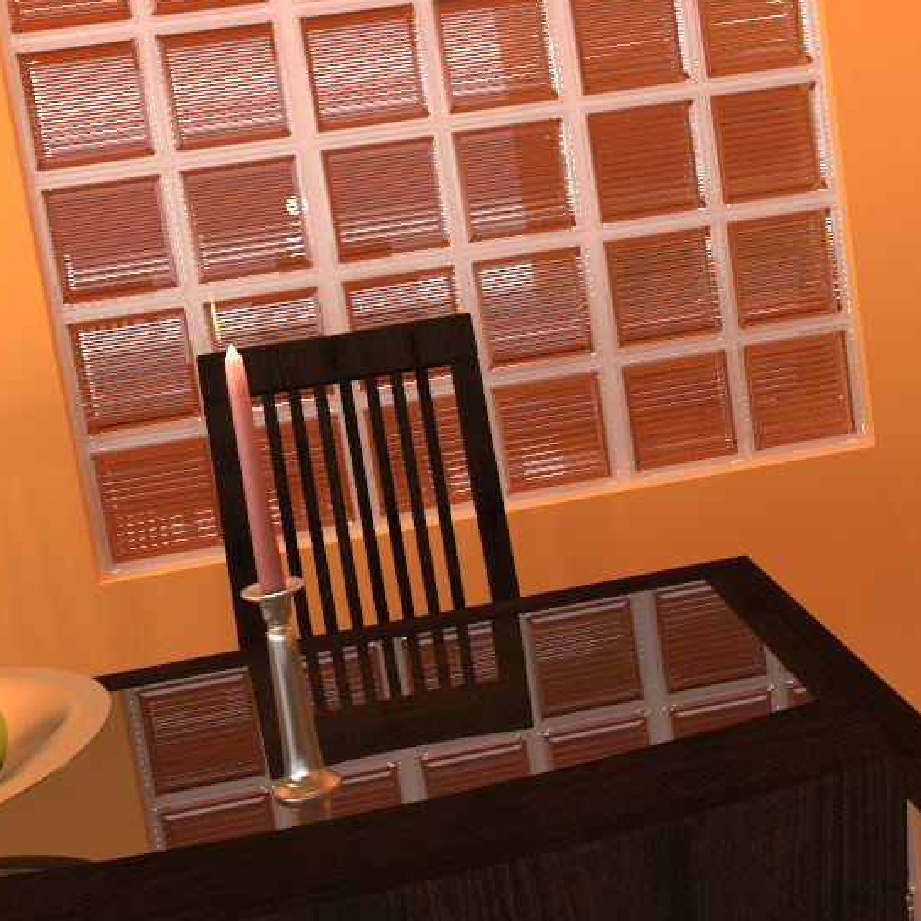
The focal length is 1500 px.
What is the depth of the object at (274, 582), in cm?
93.6
